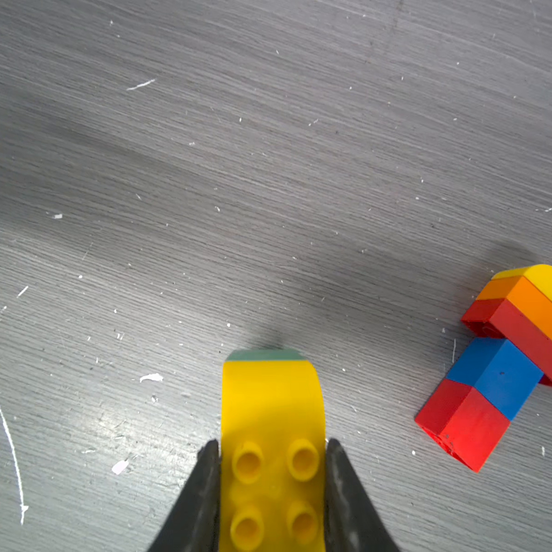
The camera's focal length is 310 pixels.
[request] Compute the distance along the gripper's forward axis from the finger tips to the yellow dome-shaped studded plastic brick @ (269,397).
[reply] Roughly 9 mm
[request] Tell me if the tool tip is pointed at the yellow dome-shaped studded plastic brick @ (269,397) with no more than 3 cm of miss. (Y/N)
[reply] Y
